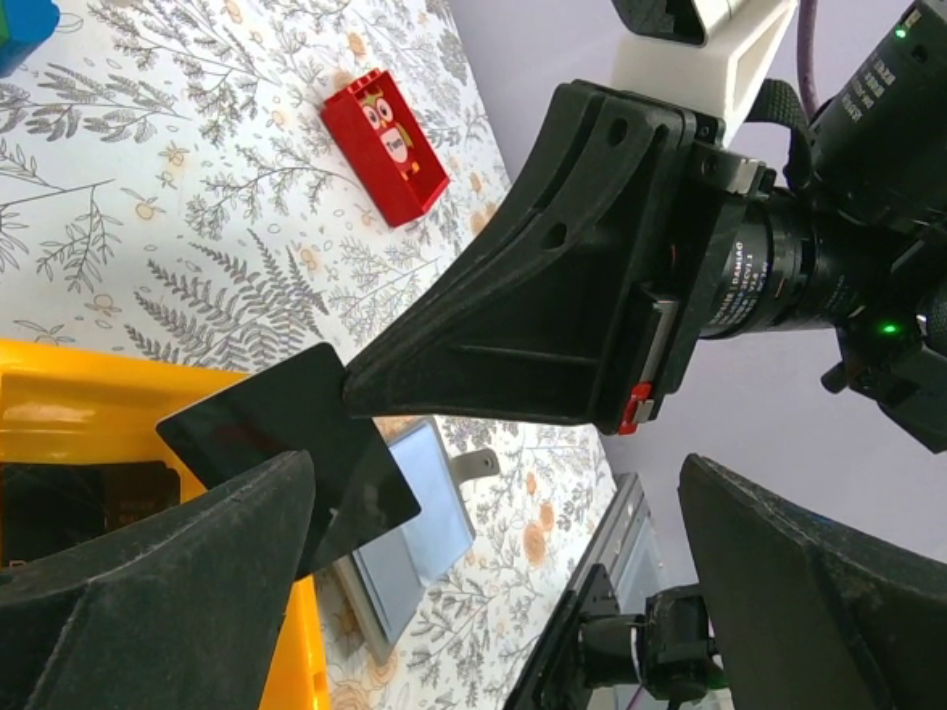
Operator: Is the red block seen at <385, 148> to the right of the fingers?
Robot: nope
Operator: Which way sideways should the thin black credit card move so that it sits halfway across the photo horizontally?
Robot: right
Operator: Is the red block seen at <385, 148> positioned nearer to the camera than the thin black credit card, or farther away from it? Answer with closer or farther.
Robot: farther
